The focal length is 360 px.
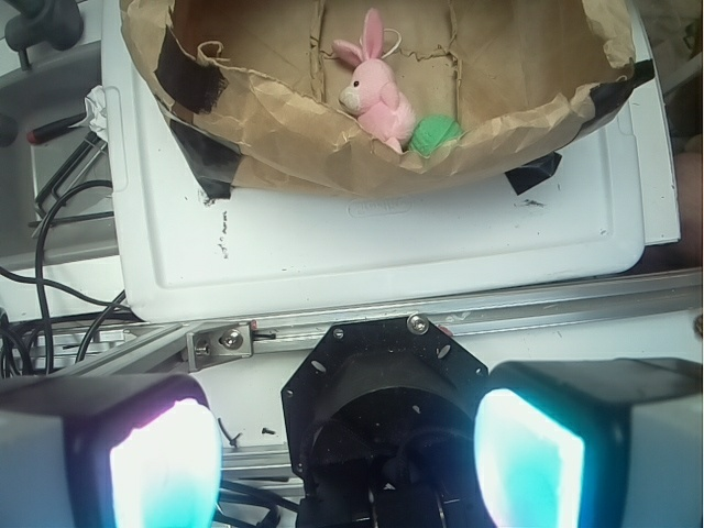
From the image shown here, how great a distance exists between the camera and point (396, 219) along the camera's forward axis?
273 millimetres

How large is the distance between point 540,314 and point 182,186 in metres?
0.293

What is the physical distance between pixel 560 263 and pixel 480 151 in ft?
0.531

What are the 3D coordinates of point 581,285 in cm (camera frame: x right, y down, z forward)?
(19.0, 1.3, 27.0)

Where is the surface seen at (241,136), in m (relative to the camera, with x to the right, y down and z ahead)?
(-0.044, -0.063, 0.172)

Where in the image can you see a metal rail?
(330, 320)

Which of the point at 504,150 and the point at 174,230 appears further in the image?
the point at 174,230

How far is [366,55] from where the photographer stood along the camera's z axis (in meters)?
0.244

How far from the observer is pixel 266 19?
0.872 feet

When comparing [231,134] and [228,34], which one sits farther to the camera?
[228,34]

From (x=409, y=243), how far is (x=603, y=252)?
15.0cm

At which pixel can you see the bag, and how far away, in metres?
(298, 122), 0.154 metres

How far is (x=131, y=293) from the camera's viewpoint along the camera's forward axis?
0.284 m

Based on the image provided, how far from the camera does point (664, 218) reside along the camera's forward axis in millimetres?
266

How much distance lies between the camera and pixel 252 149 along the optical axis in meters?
0.177

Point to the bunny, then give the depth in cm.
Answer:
[377, 90], 23.8 cm

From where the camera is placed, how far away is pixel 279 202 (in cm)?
27.7

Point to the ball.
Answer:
[435,132]

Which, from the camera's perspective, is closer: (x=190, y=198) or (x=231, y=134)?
(x=231, y=134)

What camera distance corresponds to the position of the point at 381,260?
27.4 cm

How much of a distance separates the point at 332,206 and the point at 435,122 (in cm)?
9.3
